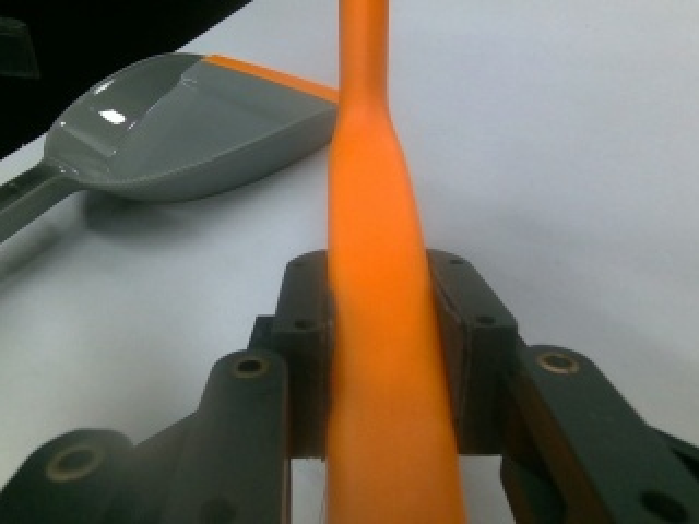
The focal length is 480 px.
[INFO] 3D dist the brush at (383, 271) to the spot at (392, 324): 1 cm
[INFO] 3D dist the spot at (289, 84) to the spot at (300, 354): 26 cm
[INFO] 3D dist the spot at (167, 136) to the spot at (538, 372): 29 cm
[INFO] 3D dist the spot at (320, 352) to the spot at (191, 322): 14 cm
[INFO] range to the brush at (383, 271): 9 cm
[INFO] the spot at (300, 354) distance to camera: 7 cm
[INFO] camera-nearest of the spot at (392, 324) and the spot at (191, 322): the spot at (392, 324)
